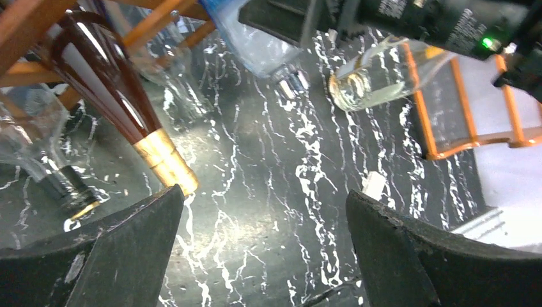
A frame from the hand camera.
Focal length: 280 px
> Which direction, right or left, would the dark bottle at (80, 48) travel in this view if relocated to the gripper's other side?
Right.
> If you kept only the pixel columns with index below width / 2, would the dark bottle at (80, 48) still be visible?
Yes.
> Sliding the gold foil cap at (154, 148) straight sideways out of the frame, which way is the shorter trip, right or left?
Left.
